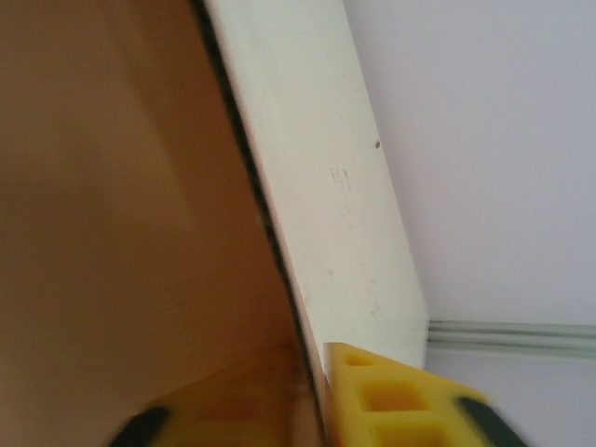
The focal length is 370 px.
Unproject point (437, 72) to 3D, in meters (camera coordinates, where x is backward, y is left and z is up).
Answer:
(-0.367, -0.140, 0.153)

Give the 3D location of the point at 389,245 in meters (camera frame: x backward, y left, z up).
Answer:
(-0.443, -0.109, -0.027)

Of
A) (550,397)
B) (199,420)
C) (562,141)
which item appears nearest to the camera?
(199,420)

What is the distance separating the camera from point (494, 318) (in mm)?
523

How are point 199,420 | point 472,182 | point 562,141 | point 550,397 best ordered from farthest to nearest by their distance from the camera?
point 550,397, point 472,182, point 562,141, point 199,420

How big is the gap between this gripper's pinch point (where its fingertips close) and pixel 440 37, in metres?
0.360

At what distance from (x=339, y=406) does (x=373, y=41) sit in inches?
15.30

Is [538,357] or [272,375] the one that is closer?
[272,375]

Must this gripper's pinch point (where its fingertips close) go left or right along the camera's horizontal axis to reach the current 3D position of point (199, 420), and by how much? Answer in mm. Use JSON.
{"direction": "left", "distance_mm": 18}

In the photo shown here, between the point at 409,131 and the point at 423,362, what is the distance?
1.192 ft

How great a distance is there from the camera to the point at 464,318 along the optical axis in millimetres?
547

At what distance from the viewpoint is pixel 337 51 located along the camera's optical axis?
0.344 metres

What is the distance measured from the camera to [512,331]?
0.523m

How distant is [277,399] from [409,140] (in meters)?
0.399

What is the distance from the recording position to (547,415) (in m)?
0.519

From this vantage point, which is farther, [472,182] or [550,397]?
[550,397]

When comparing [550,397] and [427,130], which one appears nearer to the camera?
[427,130]

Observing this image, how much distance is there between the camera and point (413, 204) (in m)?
0.468

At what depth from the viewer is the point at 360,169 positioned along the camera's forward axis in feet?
1.223

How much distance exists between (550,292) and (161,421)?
53.3cm

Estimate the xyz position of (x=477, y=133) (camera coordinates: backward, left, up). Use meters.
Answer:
(-0.386, -0.189, 0.095)

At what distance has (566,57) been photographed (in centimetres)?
31.9

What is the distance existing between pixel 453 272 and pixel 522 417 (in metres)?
0.245

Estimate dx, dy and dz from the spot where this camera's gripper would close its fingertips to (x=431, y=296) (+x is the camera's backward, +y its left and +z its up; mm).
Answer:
(-454, -198, -76)

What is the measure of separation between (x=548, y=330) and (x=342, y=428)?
56.6 cm

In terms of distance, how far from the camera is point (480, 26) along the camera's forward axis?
0.331 meters

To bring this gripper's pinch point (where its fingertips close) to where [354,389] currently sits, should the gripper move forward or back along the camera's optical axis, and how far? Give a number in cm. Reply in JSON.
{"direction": "back", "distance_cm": 2.5}
